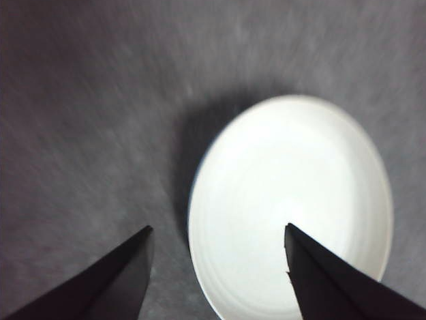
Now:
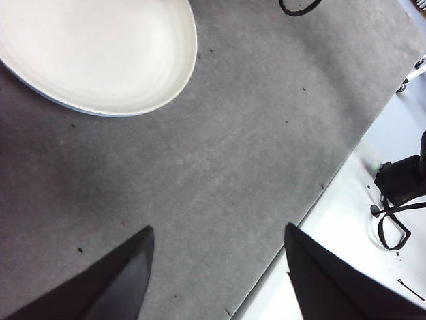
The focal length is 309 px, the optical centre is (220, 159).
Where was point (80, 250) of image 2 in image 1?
out of view
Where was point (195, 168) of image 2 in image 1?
out of view
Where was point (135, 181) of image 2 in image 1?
out of view
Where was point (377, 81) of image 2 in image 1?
out of view
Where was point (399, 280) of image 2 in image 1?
out of view
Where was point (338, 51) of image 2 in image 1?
out of view
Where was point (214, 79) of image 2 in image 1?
hidden
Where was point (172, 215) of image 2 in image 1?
out of view
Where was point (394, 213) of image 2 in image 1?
out of view
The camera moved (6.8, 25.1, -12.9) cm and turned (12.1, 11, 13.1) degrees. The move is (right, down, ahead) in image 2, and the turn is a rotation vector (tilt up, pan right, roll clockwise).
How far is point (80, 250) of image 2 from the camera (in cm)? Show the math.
In image 1: out of view, so can't triangulate
Depth by eye ≈ 27.6 cm
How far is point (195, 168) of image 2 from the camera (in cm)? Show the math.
In image 1: out of view, so can't triangulate
Depth by eye ≈ 35.9 cm
